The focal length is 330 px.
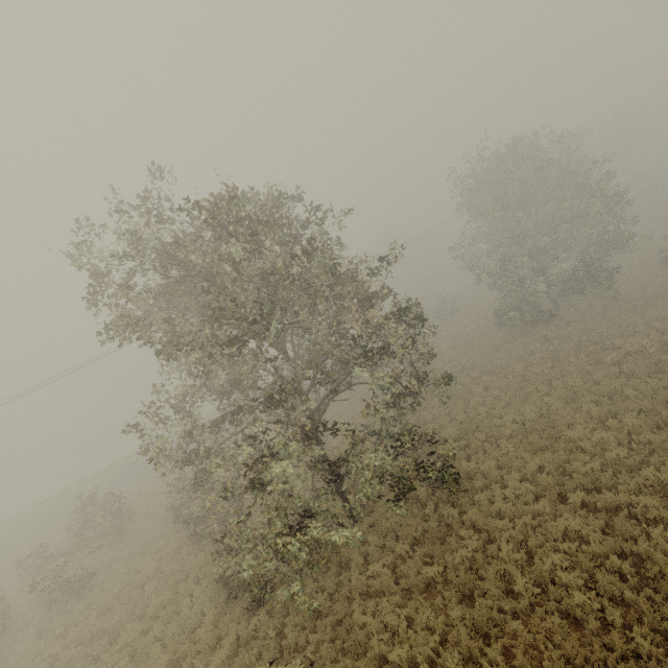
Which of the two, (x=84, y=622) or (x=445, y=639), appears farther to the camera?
(x=84, y=622)

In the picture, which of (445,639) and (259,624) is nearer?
(445,639)

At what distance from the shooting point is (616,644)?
712 cm

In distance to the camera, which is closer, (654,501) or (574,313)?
(654,501)

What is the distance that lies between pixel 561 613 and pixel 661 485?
5.37 metres

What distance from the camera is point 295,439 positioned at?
1056 centimetres

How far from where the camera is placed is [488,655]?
7773 mm

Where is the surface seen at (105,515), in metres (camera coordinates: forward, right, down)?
(21.45, -14.65, 11.63)

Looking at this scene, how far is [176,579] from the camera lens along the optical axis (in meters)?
15.0

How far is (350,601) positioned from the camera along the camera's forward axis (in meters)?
10.9

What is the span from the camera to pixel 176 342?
866 cm

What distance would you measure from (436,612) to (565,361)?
1629 centimetres

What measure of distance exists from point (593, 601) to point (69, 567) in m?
22.3

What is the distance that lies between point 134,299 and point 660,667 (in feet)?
49.9

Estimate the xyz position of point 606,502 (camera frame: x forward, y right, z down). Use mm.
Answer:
(10367, 8472, 5232)

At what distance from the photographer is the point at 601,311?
24.6 meters

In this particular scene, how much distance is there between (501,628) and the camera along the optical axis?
28.0ft

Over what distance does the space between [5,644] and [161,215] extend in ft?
72.1

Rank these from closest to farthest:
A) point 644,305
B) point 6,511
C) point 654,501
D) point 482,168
point 654,501
point 644,305
point 482,168
point 6,511

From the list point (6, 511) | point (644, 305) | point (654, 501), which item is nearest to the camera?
point (654, 501)

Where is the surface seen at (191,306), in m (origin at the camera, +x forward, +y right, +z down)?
(11.27, -4.81, -0.93)

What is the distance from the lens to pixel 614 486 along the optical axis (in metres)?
11.0

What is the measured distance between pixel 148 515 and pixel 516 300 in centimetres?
3226
